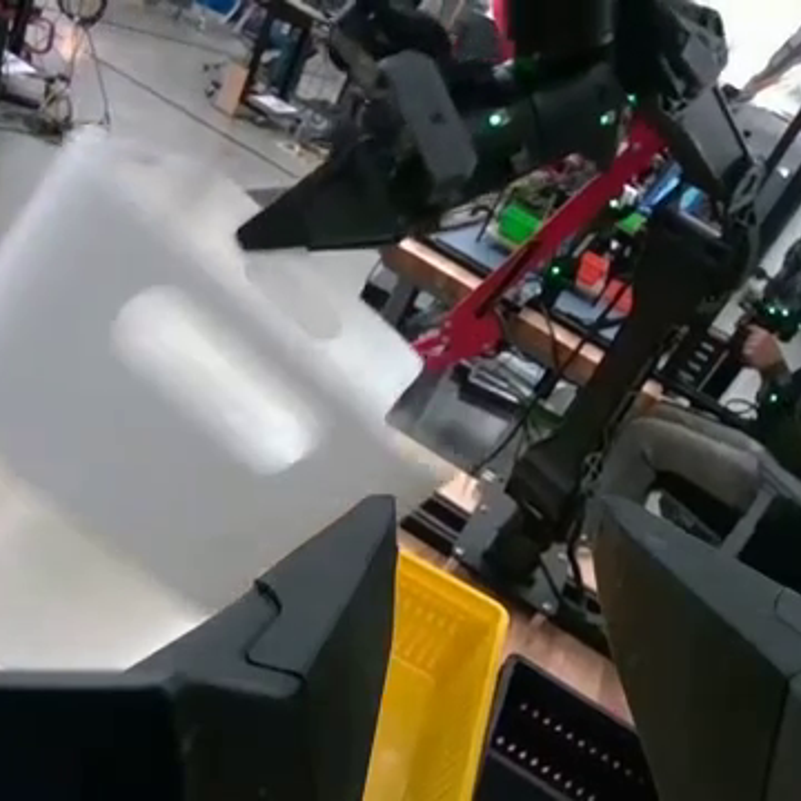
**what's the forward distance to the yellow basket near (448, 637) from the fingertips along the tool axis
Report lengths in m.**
0.236

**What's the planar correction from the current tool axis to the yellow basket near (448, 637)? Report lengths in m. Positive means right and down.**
-0.007, +0.202

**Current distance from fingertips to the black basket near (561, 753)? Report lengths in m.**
0.323

